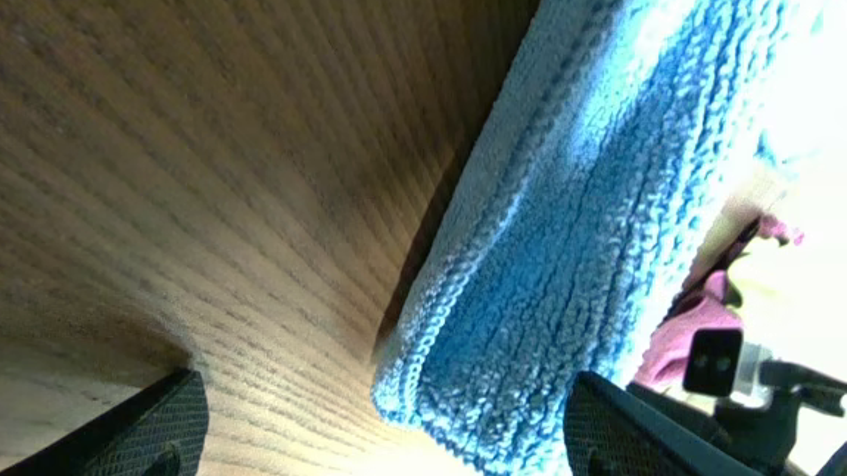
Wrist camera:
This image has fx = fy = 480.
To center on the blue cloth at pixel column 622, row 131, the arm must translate right.
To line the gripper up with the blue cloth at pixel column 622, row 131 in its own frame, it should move 2.2 inches to the right and 1.7 inches up.
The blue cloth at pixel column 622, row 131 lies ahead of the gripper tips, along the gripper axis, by 1.4 inches.
